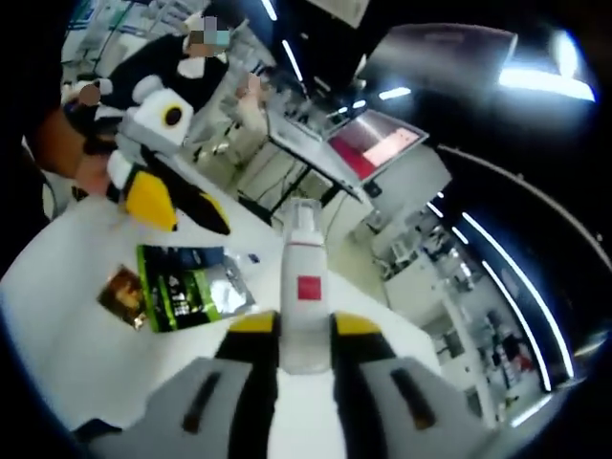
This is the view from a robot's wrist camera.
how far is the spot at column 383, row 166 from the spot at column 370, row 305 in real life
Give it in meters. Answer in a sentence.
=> The spot at column 370, row 305 and the spot at column 383, row 166 are 0.388 meters apart.
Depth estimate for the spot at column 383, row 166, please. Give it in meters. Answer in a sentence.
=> The distance from the camera to the spot at column 383, row 166 comes out to 0.453 meters.
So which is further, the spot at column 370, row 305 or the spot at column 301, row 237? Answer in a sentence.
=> Of the spot at column 370, row 305 and the spot at column 301, row 237, the more remote from the camera is the spot at column 370, row 305.
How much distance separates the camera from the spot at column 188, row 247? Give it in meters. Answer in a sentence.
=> By my estimate, the spot at column 188, row 247 is 0.263 meters from the camera.
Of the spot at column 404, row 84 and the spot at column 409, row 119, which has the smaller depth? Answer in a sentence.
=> From the camera's viewpoint, the closer of the spot at column 404, row 84 and the spot at column 409, row 119 is the spot at column 404, row 84.
